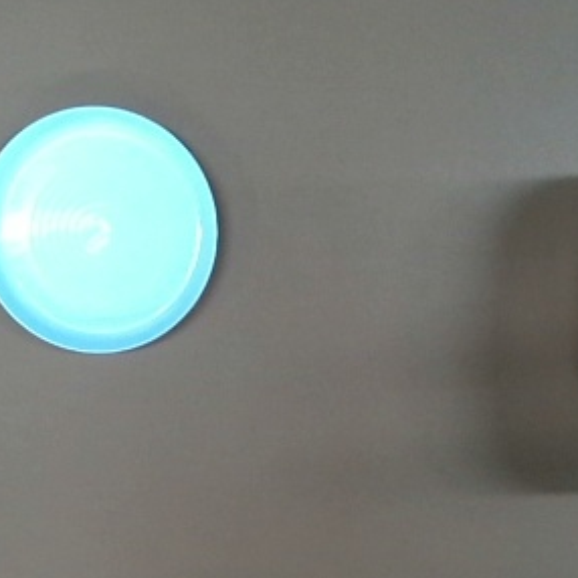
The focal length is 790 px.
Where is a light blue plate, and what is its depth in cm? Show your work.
Location: (98, 207)
Edge pixels: (97, 108), (97, 352)
Size in pixels = 352 − 108 = 244 px
True size ≈ 18.5 cm
Depth = focal length × true size ÷ size in pixels = 790 × 18.5 ÷ 244 = 59.9 cm
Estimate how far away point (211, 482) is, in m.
0.653
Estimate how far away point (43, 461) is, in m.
0.648
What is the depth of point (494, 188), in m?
0.617
